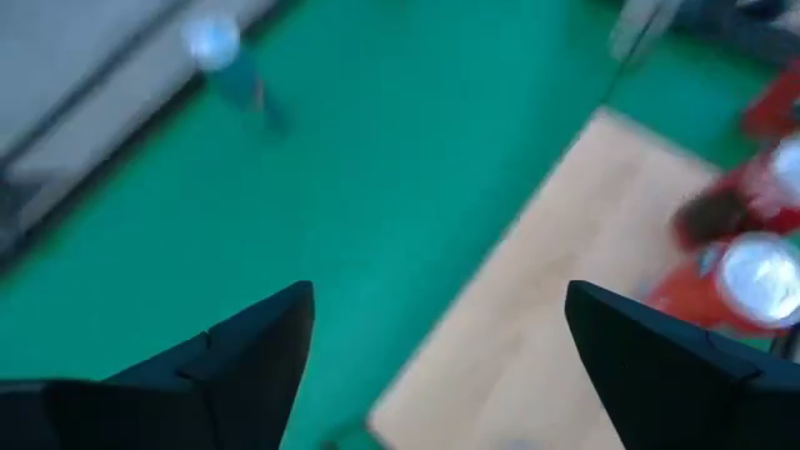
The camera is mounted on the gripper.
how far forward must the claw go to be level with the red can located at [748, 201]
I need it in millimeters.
Roughly 192 mm ahead of the tips.
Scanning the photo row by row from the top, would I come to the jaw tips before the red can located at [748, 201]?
No.
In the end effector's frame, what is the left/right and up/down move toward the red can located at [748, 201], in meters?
Move 0.247 m to the right and 0.028 m down.
